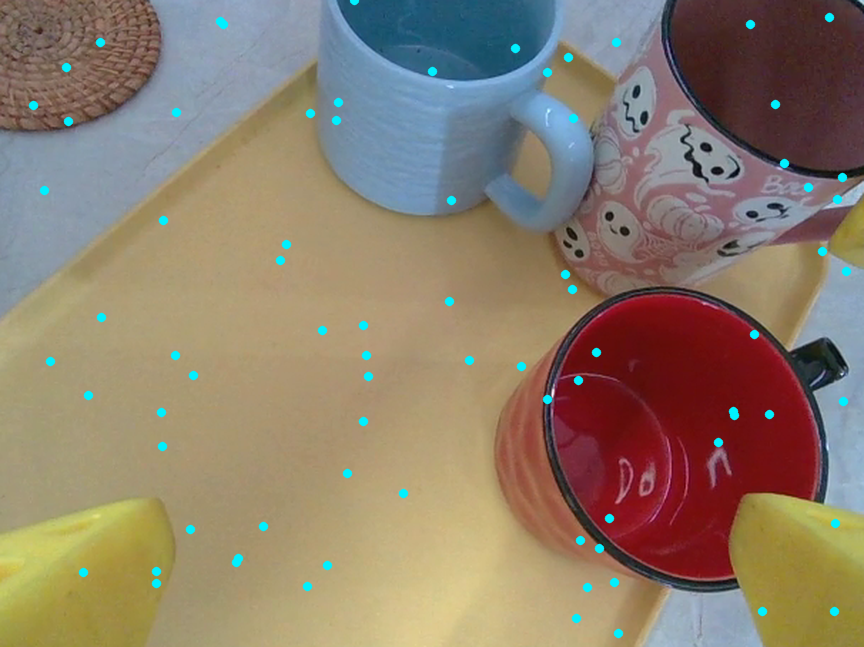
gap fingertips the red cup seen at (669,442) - 17 cm.
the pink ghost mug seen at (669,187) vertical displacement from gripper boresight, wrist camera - 3 cm up.
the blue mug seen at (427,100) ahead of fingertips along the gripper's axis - 14 cm.
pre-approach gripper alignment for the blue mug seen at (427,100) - 1 cm to the left; 5 cm up.
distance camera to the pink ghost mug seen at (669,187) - 19 cm.
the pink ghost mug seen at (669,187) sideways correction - 8 cm to the right.
